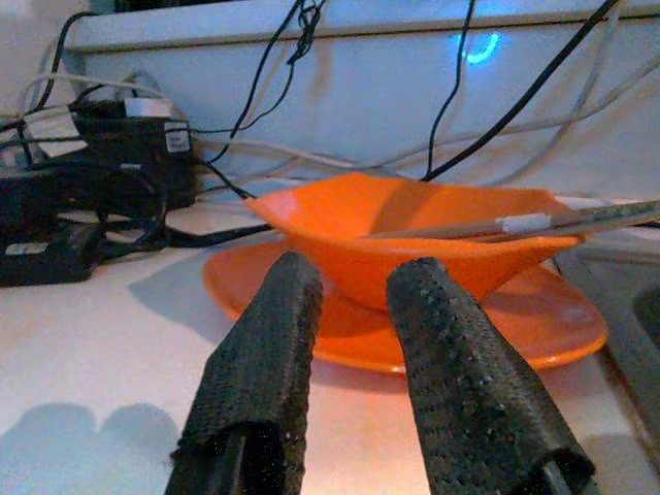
1. Which lies at the greater depth: the orange bowl at 402,268 or the orange plate at 536,319?
the orange plate
2. The thin stick-like utensil at 578,219 or the spot at 517,98: which one is farther away from the camera?
the spot at 517,98
3. is the spot at 647,241 further away than 60 centimetres from cam
no
4. How far away from the viewer does the spot at 130,157 sit?
46.2 centimetres
